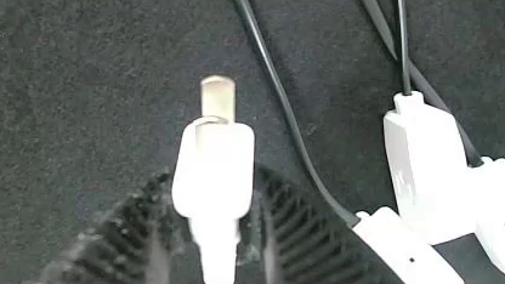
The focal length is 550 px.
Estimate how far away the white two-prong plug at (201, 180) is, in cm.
12.2
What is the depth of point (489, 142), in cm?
23.1
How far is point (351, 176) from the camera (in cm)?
22.2
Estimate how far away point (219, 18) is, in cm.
19.3
